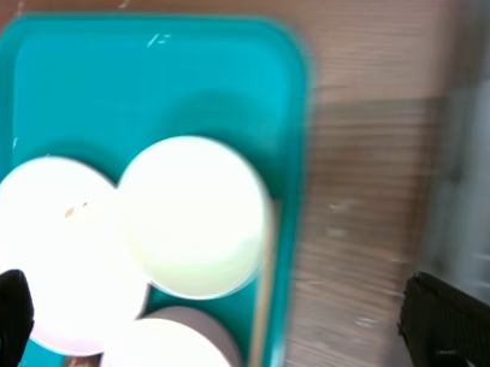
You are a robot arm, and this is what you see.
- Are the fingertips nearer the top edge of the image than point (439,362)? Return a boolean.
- true
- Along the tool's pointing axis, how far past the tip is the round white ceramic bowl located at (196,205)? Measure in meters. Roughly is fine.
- 0.17m
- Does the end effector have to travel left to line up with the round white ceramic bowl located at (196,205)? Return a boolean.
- true
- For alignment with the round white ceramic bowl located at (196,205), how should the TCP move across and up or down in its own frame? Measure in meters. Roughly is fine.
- left: 0.01m, down: 0.08m
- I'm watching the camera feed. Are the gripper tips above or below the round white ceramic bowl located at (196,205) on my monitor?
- below
